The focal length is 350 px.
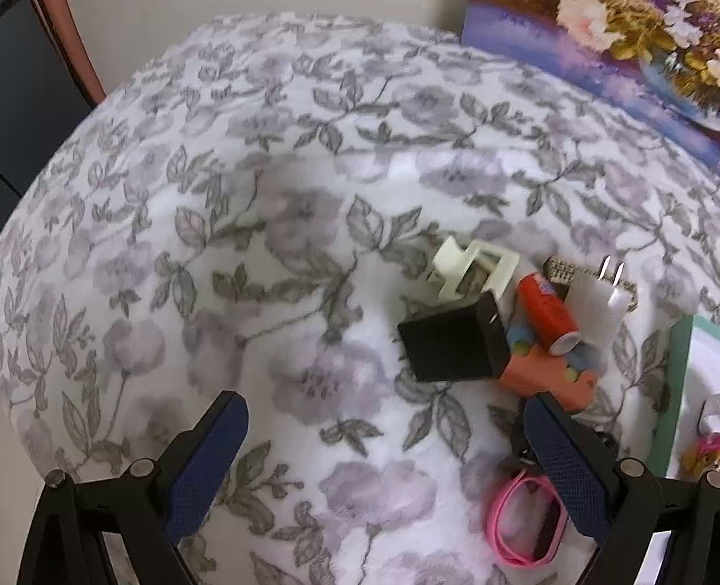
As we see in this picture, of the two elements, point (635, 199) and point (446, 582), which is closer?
point (446, 582)

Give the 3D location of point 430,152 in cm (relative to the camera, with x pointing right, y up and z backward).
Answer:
(5.6, 11.4, -26.4)

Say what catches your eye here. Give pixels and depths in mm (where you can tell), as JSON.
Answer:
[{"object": "black box", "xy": [453, 345], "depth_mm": 172}, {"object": "white charger", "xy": [597, 308], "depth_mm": 181}, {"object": "cream clip", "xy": [473, 268], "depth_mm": 209}, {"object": "pink band", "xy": [524, 520]}, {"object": "orange toy", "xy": [546, 381], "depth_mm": 179}, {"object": "red can", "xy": [546, 314], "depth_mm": 183}]

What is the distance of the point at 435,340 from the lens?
0.584 ft

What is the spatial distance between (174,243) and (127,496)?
0.24 metres

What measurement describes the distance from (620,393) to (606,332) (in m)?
0.05

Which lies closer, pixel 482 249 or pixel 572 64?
pixel 482 249

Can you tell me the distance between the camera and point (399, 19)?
0.41 m

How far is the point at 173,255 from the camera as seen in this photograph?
256 mm

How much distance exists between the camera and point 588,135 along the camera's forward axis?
0.29 m

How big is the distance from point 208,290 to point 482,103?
314 millimetres

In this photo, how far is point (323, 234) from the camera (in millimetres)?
251

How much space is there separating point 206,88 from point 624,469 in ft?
1.65

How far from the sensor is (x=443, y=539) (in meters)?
0.17

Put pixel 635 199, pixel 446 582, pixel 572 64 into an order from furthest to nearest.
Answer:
1. pixel 572 64
2. pixel 635 199
3. pixel 446 582

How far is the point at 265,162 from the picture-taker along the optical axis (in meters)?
0.29

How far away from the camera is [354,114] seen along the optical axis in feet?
1.01

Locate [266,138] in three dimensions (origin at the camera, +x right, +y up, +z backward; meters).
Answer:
(-0.091, 0.147, -0.302)
